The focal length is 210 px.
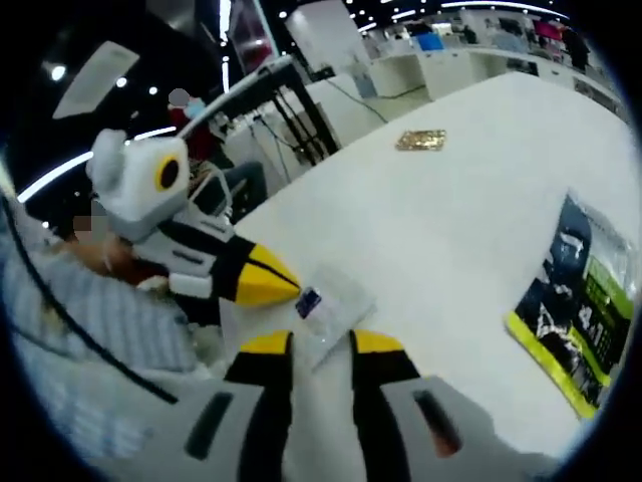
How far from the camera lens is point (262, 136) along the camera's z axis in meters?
1.350

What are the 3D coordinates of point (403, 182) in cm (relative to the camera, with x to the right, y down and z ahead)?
(8.4, -5.9, 20.1)

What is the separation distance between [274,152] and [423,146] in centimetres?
140.8

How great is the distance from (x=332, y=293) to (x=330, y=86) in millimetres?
1881

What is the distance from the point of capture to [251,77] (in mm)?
272

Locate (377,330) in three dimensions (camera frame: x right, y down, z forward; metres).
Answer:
(0.035, 0.058, 0.121)

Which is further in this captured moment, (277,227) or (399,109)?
(399,109)

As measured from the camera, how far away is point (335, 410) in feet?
0.313

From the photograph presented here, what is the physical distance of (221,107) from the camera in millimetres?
288

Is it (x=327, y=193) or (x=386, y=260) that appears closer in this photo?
(x=386, y=260)

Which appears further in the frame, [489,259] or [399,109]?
[399,109]

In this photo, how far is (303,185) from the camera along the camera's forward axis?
288 mm

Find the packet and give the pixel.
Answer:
(580, 301)

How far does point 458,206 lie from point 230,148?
164.0 centimetres

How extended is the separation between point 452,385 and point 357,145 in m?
0.320

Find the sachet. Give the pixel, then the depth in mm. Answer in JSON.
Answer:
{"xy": [331, 304], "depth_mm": 146}

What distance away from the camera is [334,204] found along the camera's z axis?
226mm

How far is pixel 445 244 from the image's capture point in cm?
13.6

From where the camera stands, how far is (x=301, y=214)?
0.241 m
